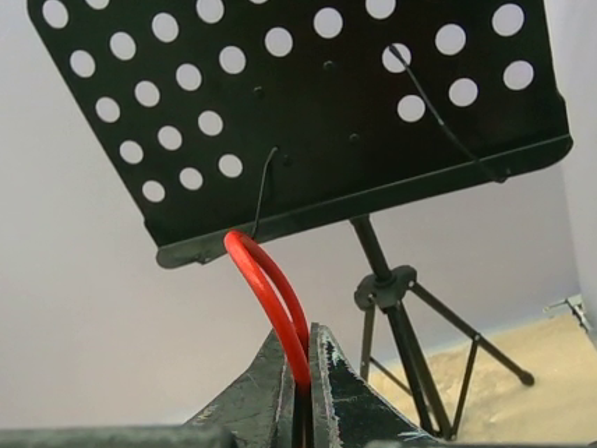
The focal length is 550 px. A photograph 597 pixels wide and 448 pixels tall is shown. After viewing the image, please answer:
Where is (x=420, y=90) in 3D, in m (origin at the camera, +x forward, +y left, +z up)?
(0.436, -0.095, 0.104)

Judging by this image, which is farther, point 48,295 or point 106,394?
point 106,394

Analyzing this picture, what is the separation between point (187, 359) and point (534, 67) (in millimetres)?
735

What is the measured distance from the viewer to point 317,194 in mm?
512

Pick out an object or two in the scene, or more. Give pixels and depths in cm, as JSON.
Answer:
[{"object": "music stand", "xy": [314, 80], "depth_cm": 46.5}]

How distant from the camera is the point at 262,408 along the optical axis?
0.283 feet

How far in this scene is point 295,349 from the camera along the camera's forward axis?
0.360 feet

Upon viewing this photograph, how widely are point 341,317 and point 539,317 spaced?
325mm

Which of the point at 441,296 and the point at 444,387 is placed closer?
the point at 444,387

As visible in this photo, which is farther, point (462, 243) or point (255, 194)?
point (462, 243)

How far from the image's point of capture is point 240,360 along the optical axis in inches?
37.42

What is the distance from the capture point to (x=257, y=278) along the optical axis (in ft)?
0.35

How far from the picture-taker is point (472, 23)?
0.42 metres

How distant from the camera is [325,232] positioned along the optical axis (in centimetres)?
83.3

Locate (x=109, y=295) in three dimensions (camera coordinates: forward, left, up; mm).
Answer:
(887, 306, -116)

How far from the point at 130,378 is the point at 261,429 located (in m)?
0.97

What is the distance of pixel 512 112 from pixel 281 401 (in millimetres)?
414

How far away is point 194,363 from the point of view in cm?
95.2
